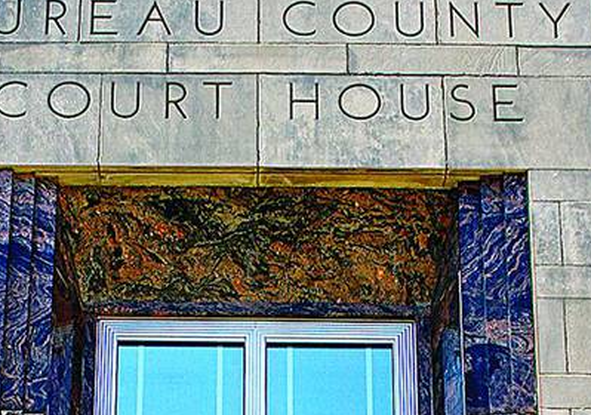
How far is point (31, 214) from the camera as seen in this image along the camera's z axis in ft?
40.0

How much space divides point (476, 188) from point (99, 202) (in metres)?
2.46

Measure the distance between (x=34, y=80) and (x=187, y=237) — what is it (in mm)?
1627

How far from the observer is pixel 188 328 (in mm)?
13633

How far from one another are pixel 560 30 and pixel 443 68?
32.2 inches

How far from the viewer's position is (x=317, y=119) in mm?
12276

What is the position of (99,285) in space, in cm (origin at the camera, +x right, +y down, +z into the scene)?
(-136, 54, 1348)

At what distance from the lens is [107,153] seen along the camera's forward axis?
1216 centimetres

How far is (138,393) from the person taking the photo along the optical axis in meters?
13.4

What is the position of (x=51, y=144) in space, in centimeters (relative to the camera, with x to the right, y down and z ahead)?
(-154, -40, 1217)

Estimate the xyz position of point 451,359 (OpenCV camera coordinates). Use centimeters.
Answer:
(103, 100, 1280)

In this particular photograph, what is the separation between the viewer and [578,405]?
11.7 m

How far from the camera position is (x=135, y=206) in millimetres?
12778

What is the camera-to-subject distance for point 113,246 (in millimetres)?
13205

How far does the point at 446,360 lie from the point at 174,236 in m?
2.03

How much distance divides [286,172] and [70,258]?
181cm

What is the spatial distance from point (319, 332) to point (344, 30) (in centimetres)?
232

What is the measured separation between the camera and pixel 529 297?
1201cm
